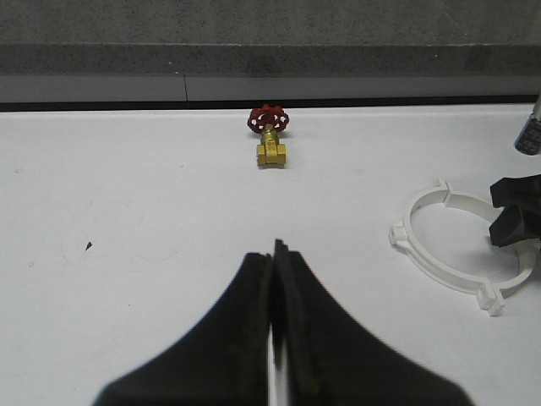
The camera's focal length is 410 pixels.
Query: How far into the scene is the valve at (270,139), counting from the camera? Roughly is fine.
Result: Approximately 492 mm.
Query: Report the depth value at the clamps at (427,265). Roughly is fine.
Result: Approximately 393 mm.
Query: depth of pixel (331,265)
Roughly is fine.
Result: Approximately 400 mm.
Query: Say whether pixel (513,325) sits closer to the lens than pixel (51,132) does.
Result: Yes.
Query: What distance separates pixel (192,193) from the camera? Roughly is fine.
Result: Approximately 463 mm.
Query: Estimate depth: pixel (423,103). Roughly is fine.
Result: Approximately 600 mm.
